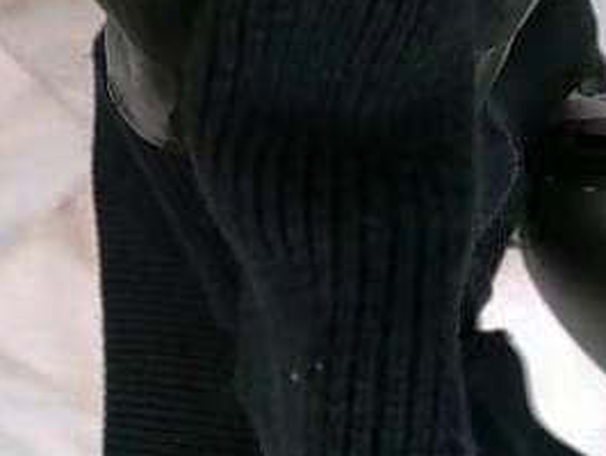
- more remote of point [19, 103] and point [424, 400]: Point [19, 103].
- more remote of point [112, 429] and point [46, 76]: Point [46, 76].
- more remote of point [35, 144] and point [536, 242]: Point [35, 144].
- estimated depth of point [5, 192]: 84.4 cm.
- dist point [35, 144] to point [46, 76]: 6.7 cm.
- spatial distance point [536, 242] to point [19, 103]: 57.1 cm.
